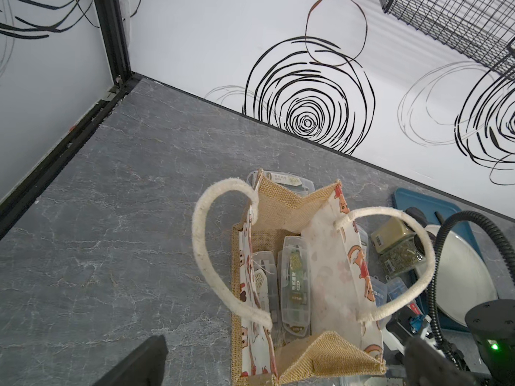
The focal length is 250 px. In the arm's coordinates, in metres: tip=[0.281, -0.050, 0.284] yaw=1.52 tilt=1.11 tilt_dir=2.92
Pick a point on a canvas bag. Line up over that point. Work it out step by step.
Canvas bag: at (343, 348)
Spot straight below the gripper: (210, 376)
Error right in the image: about 0.111 m
Error up in the image: about 0.019 m
Image right, in the arm's axes = (cos(yaw), sin(yaw)) = (cos(1.52), sin(1.52)) = (0.051, 0.999)
Image up, in the arm's axes = (-sin(yaw), cos(yaw)) = (-0.999, 0.051)
Move = error right * image right + error up * image up = 0.111 * (0.051, 0.999) + 0.019 * (-0.999, 0.051) = (-0.013, 0.112) m
New position = tip + move = (0.281, -0.050) + (-0.013, 0.112) = (0.268, 0.062) m
Distance to move = sqrt((-0.013)^2 + 0.112^2) = 0.113 m
Lined up to begin with (within 0.02 m)? 0.113 >= 0.02, so no
